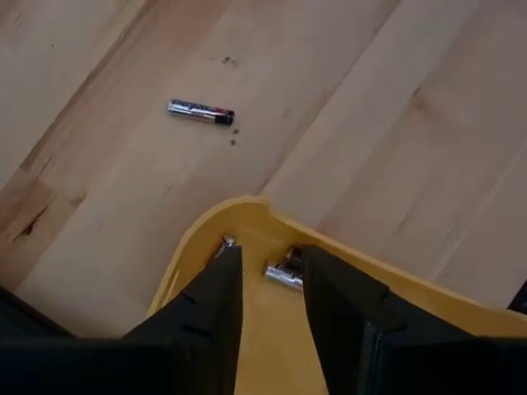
Question: Is it an upward or downward move in the gripper's image to point at the dark battery? Format: JSON
Answer: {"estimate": "up"}

Question: How does the arm need to move the fingertips, in the gripper frame, to reach the yellow tray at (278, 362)? I need it in cm. Format: JSON Use signs: + is left and down and forward.
Answer: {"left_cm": -1.9, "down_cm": 13.2, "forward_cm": 9.4}

Question: Estimate how far the dark battery sits to the left or right of the gripper tips. I need it in cm. Format: JSON Use signs: + is left.
Answer: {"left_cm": 3.9}

Question: What depth does the camera see the dark battery at? I need it in cm. Format: JSON
Answer: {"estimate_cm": 23.4}

